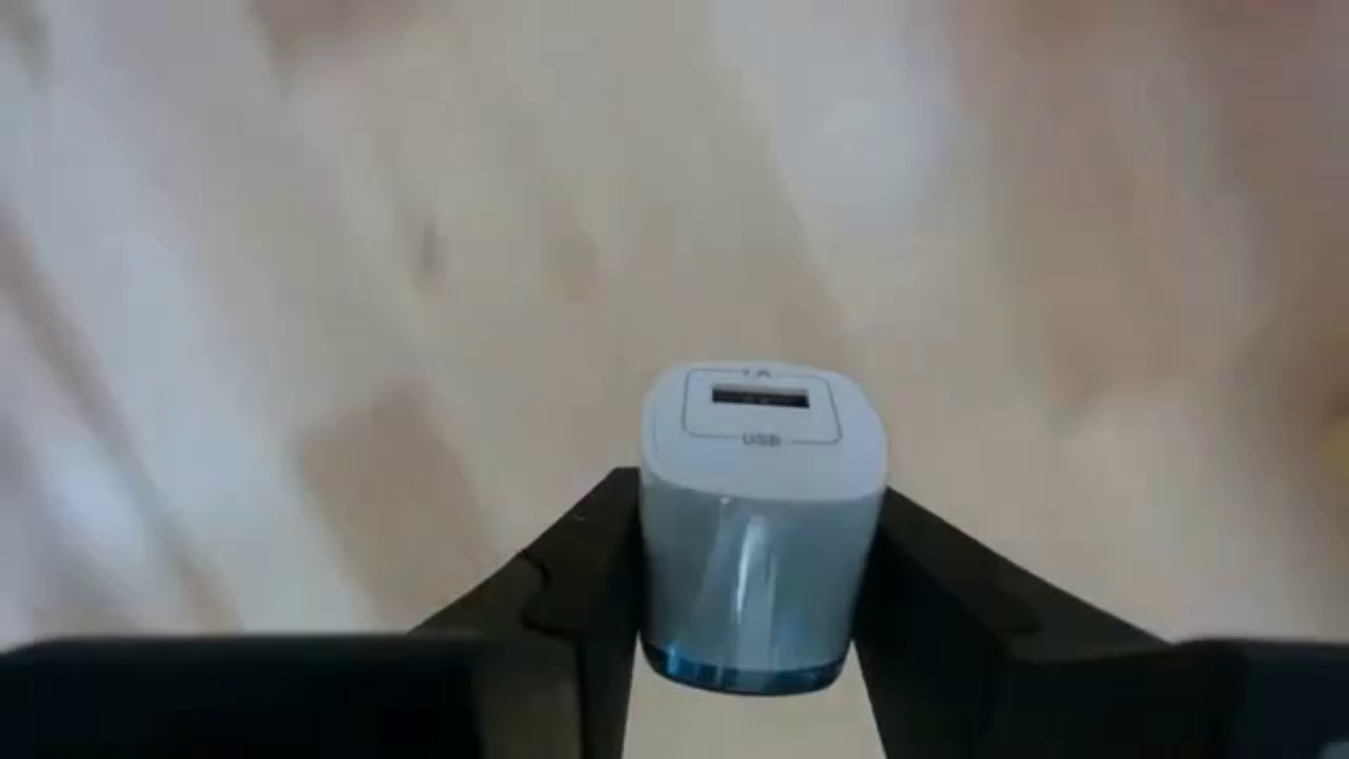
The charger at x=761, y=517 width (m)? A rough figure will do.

0.03

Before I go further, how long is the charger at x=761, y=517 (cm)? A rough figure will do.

4

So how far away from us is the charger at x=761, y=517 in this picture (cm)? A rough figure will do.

8

